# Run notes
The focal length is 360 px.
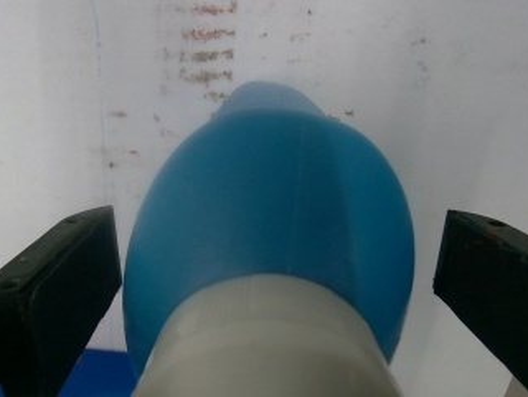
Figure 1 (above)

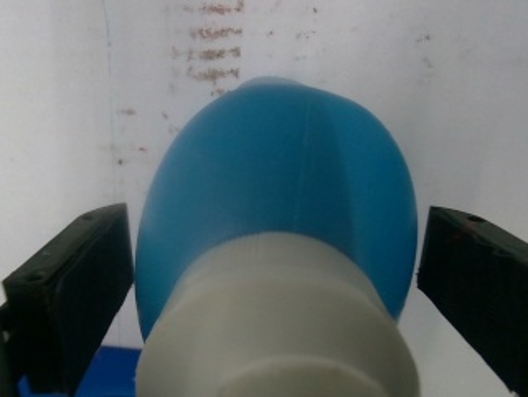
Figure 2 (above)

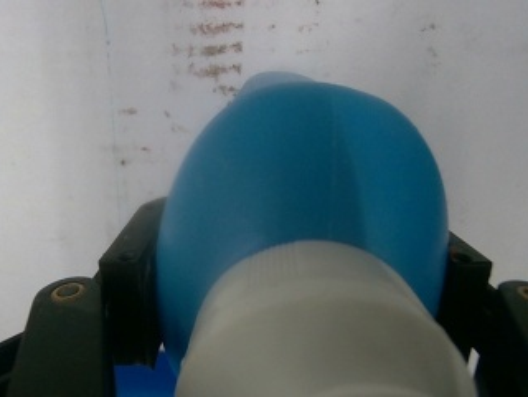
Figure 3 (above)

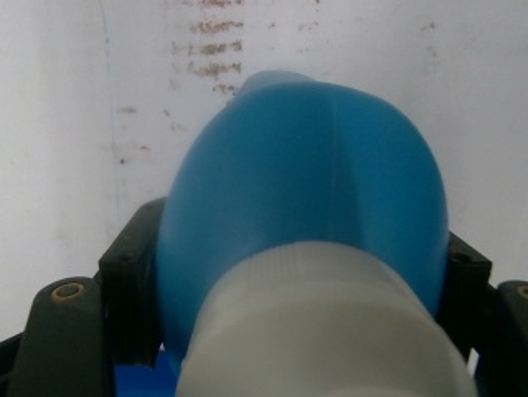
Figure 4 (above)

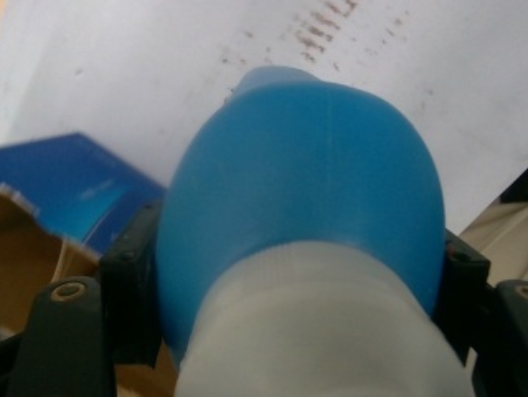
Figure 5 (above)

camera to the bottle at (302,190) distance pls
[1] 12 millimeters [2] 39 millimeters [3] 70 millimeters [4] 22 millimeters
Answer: [3] 70 millimeters
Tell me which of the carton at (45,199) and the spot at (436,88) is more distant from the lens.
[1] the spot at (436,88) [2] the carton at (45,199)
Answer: [1] the spot at (436,88)
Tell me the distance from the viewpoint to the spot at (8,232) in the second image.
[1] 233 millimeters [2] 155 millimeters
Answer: [1] 233 millimeters
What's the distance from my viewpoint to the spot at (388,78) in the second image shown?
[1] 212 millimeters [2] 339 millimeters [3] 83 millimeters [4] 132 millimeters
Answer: [1] 212 millimeters
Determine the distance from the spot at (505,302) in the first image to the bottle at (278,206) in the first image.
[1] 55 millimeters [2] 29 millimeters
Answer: [1] 55 millimeters
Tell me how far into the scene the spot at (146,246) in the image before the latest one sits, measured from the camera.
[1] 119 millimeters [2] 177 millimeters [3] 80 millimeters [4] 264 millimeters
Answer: [3] 80 millimeters
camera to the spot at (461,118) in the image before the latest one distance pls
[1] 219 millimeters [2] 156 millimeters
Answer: [1] 219 millimeters
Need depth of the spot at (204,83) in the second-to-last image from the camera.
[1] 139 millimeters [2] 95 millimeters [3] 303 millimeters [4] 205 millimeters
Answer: [4] 205 millimeters
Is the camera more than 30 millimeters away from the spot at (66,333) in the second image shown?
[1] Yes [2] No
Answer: [1] Yes
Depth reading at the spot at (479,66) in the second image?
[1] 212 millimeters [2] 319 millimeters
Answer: [1] 212 millimeters
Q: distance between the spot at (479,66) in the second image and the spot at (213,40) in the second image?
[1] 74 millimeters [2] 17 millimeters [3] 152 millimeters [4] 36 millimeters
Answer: [3] 152 millimeters
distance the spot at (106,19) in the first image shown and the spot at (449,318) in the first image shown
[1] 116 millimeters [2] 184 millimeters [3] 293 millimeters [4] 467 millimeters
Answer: [3] 293 millimeters
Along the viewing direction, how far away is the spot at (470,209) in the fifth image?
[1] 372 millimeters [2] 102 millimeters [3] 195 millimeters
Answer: [1] 372 millimeters
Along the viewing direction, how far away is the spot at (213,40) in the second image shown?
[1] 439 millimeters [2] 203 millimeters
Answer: [2] 203 millimeters
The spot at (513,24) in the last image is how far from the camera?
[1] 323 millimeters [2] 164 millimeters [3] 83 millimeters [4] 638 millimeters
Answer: [1] 323 millimeters
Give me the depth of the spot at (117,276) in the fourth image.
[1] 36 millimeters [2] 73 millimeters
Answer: [2] 73 millimeters
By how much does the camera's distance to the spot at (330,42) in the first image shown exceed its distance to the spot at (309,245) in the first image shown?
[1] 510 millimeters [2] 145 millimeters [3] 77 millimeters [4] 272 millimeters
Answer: [2] 145 millimeters
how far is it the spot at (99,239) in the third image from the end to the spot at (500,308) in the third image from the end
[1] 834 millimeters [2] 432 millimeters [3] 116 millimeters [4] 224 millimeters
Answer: [4] 224 millimeters
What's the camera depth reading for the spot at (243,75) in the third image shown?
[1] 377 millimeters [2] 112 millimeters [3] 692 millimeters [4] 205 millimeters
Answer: [4] 205 millimeters
